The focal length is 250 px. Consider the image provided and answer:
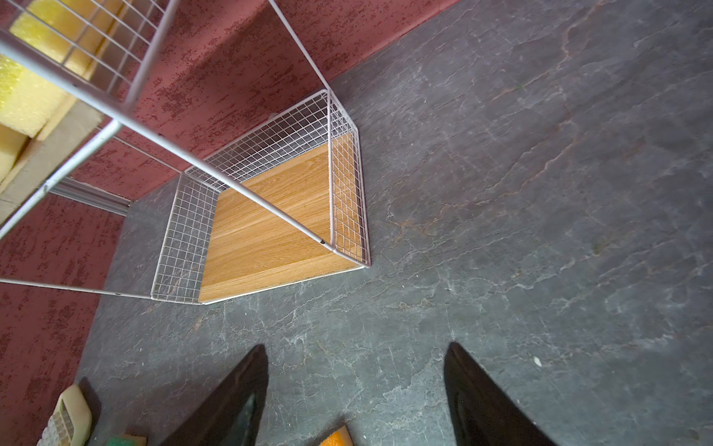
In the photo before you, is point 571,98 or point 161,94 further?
point 161,94

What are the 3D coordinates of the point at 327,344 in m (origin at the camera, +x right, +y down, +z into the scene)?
(-0.028, 0.137, 0.287)

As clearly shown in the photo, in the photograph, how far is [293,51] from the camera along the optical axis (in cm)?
43.1

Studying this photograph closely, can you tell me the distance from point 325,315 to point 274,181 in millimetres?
220

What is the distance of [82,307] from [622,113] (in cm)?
103.1

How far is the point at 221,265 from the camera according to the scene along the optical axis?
40.1 cm

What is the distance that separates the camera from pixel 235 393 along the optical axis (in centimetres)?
7.1

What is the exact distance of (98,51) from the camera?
100mm

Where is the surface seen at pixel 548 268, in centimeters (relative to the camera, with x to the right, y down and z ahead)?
(16.9, 4.2, 21.5)

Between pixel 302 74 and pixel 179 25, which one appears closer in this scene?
pixel 179 25

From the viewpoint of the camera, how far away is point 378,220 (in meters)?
0.31

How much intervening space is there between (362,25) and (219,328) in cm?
50.0

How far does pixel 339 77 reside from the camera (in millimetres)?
443

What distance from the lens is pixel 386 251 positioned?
11.46 inches

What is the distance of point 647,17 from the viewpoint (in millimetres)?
243

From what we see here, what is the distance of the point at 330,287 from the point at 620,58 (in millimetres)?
372

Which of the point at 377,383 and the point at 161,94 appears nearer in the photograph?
the point at 377,383

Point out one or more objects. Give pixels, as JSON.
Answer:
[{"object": "bottom board", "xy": [270, 216]}]
